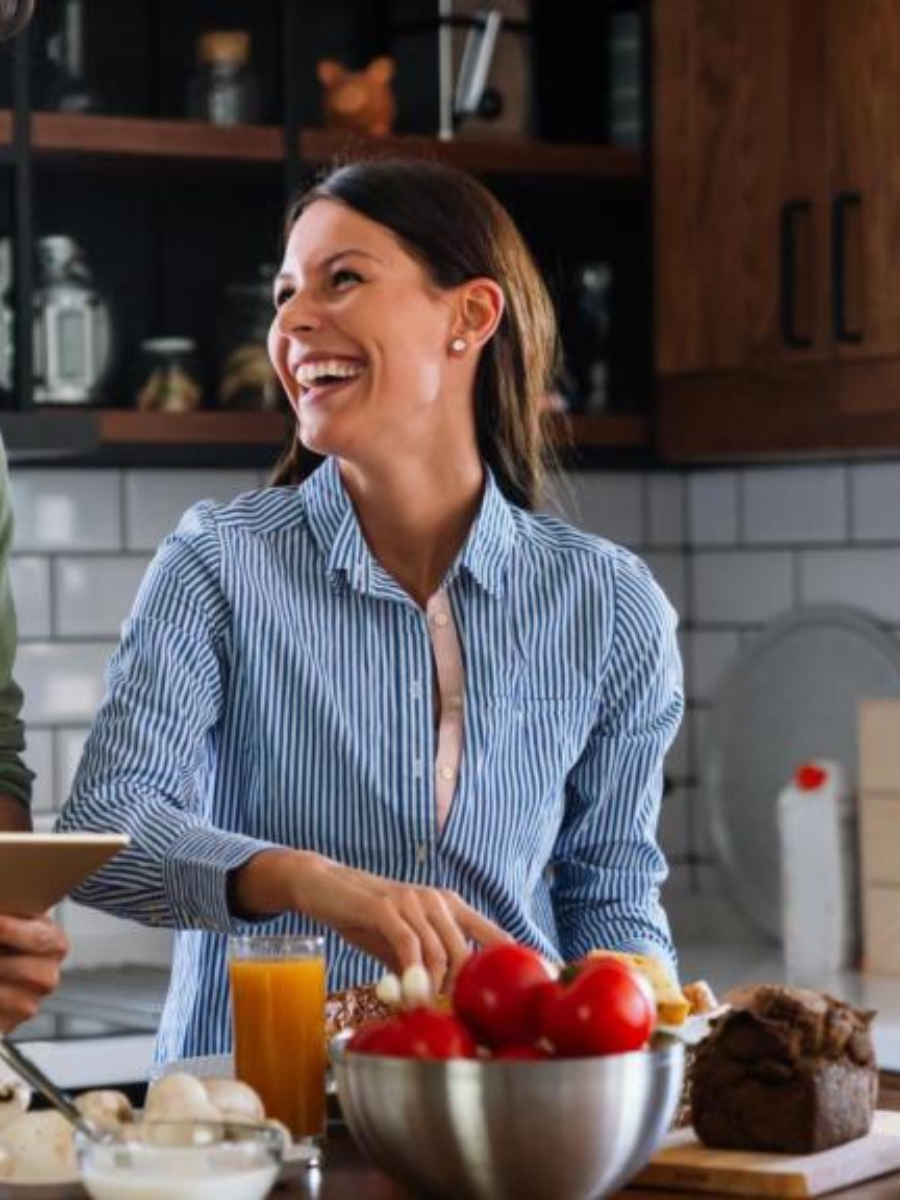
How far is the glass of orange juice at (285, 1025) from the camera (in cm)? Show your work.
Opposite edges: (286, 935), (295, 1141)
True size ≈ 15.3 cm
Size in pixels = sqrt((295 - 286)^2 + (1141 - 935)^2) = 206 px
Focal length ≈ 2680 px
Depth = focal length * true size / size in pixels = 2680 * 15.3 / 206 = 199.0 cm
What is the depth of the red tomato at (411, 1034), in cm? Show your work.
Opposite edges: (350, 1036), (477, 1045)
True size ≈ 8.2 cm
Size in pixels = sqrt((477 - 350)^2 + (1045 - 1036)^2) = 127 px
Depth = focal length * true size / size in pixels = 2680 * 8.2 / 127 = 173.0 cm
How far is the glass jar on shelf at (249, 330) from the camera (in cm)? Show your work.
Opposite edges: (262, 268), (261, 411)
True size ≈ 22.5 cm
Size in pixels = sqrt((262 - 261)^2 + (411 - 268)^2) = 143 px
Depth = focal length * true size / size in pixels = 2680 * 22.5 / 143 = 421.7 cm
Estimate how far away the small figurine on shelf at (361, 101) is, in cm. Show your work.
Opposite edges: (378, 55), (377, 136)
True size ≈ 13.0 cm
Size in pixels = sqrt((378 - 377)^2 + (136 - 55)^2) = 81 px
Depth = focal length * true size / size in pixels = 2680 * 13.0 / 81 = 430.1 cm
